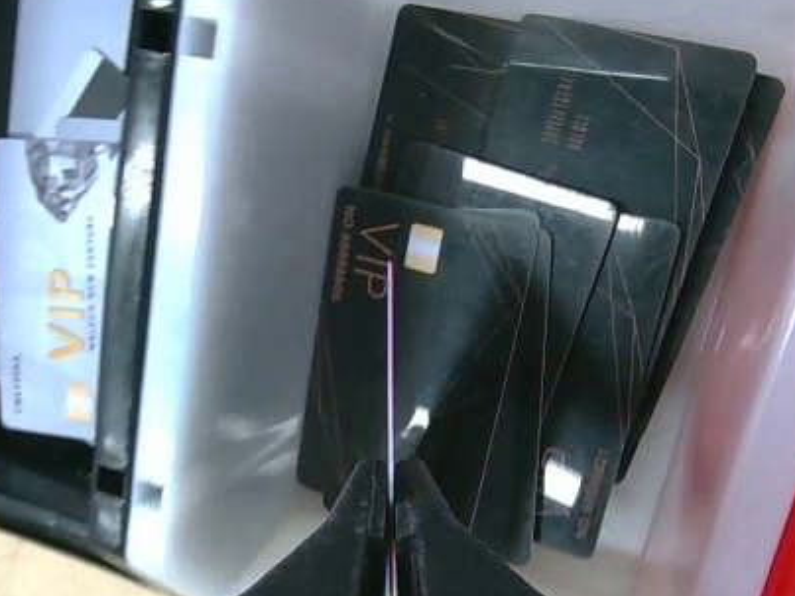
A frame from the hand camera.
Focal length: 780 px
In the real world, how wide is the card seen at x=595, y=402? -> Approximately 0.019m.
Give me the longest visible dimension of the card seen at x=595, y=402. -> Approximately 0.083m.
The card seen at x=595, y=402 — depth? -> Approximately 0.187m.
